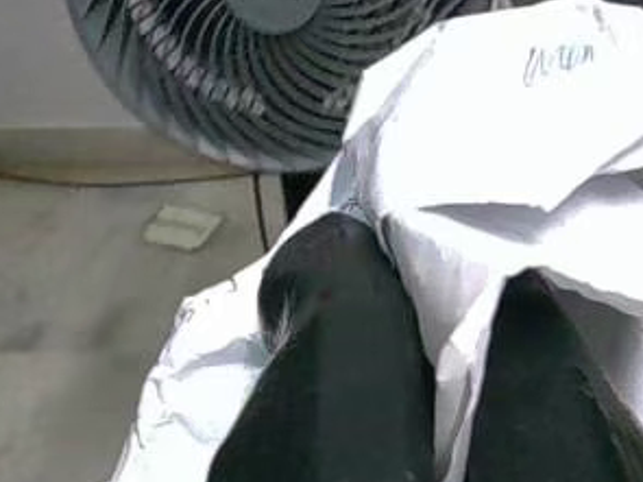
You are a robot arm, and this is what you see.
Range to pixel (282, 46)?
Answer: about 54.2 cm
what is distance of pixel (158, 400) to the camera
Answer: about 11.0 cm
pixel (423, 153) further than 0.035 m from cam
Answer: yes
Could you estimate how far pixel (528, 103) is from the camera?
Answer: about 8.4 cm
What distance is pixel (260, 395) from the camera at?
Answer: about 6.5 cm
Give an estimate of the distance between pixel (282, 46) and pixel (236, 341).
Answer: about 45.2 cm
